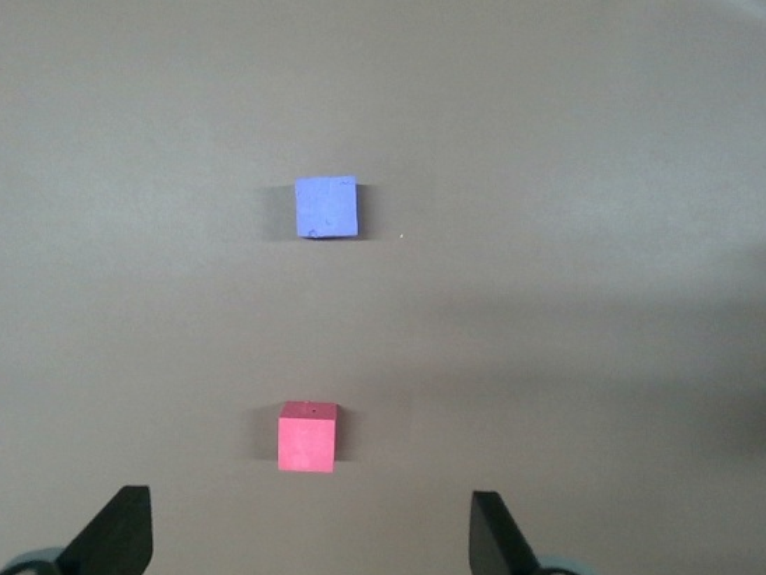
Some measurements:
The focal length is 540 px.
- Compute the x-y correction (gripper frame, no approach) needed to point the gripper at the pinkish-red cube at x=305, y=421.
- Aligning the claw with the pinkish-red cube at x=305, y=421 in the gripper's own frame takes 3 centimeters left and 9 centimeters down.
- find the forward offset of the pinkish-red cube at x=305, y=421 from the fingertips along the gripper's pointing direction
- 41 centimeters.
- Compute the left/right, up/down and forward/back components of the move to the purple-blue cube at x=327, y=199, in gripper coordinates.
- Left by 1 centimeter, up by 15 centimeters and forward by 40 centimeters.
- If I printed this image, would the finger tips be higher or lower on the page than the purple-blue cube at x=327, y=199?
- In the image, the finger tips appear lower than the purple-blue cube at x=327, y=199.
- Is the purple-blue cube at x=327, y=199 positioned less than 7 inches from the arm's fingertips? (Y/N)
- N.
